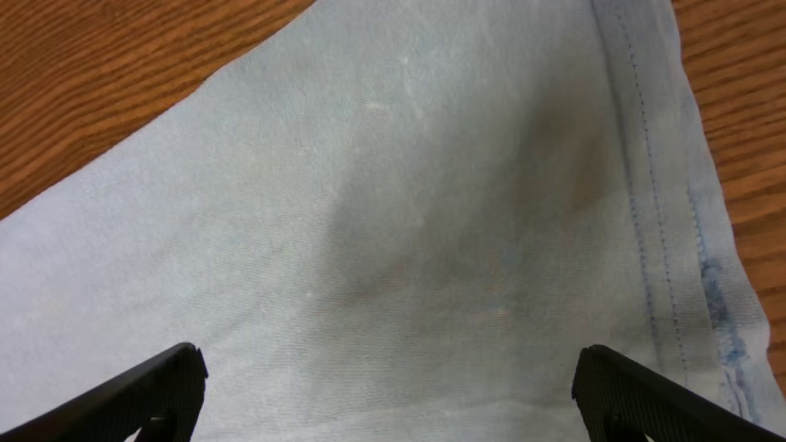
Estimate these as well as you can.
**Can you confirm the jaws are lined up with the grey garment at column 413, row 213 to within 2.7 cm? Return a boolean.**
true

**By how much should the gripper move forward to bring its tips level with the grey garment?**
around 6 cm

